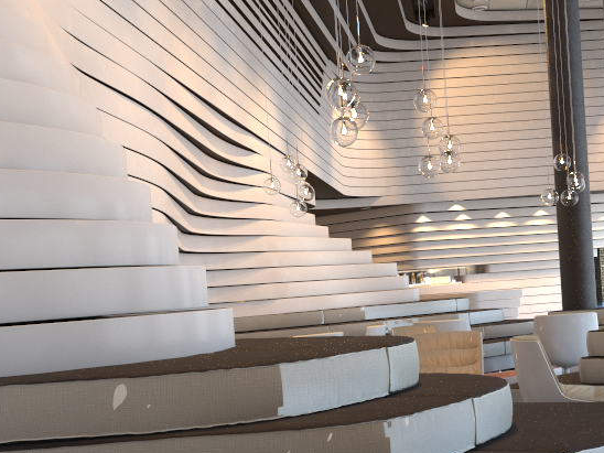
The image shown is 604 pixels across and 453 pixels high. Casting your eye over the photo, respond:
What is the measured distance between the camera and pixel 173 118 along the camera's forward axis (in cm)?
779

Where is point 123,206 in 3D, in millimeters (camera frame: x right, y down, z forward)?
(-701, -76, 3842)

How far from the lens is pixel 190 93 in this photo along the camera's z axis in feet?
27.3

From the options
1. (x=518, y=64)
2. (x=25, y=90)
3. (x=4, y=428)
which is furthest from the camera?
(x=518, y=64)

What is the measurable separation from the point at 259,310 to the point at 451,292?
9706mm

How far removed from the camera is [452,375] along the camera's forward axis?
3.94 m

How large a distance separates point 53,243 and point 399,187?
622 inches

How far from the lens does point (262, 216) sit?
11.0 metres

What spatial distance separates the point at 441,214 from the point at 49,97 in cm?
1602

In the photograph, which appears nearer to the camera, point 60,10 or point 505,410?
point 505,410

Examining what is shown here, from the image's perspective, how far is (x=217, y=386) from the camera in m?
2.81

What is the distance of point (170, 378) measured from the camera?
9.13 ft

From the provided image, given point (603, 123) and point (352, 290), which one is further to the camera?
point (603, 123)

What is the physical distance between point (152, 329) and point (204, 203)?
21.4 ft

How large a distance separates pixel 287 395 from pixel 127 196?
1.32m

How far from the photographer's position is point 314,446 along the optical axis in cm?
271

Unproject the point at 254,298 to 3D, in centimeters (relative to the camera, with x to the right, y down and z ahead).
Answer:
(-54, 80, 1085)

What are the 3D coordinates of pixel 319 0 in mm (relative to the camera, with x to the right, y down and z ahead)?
(246, -3301, 14790)

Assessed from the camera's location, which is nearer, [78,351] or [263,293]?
[78,351]

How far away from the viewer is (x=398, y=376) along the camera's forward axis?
11.1 ft

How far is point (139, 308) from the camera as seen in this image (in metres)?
3.57

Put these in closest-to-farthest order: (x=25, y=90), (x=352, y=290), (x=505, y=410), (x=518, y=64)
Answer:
(x=505, y=410)
(x=25, y=90)
(x=352, y=290)
(x=518, y=64)

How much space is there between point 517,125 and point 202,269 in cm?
1600
